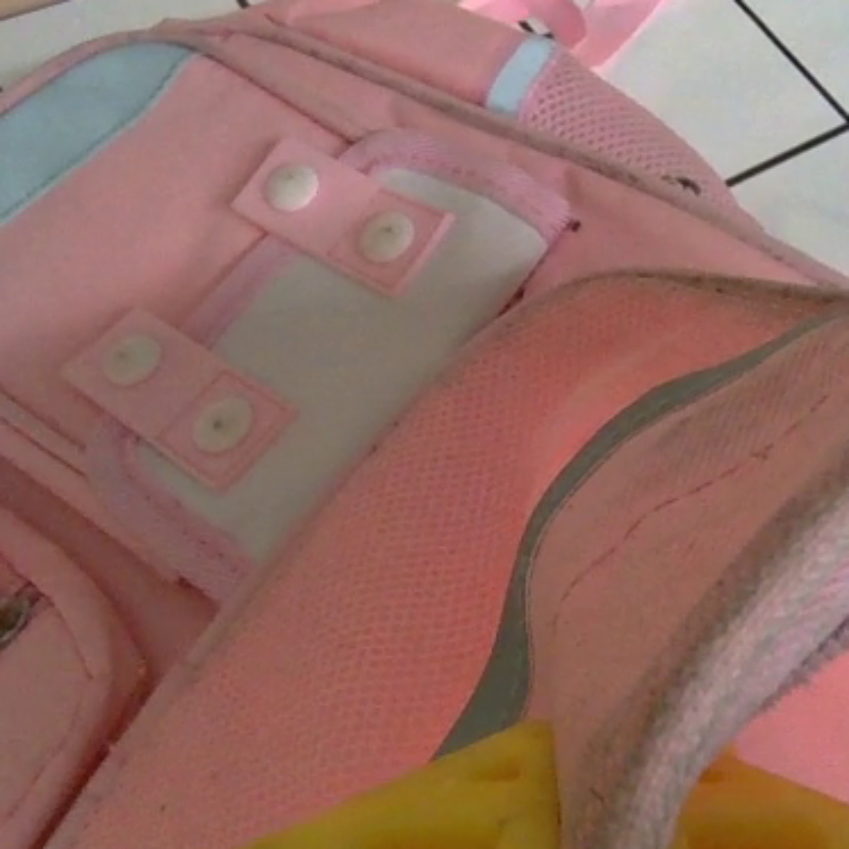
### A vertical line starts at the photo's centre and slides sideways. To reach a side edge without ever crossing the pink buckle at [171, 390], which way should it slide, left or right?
Right.

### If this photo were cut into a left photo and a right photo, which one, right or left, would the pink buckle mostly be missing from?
Right.

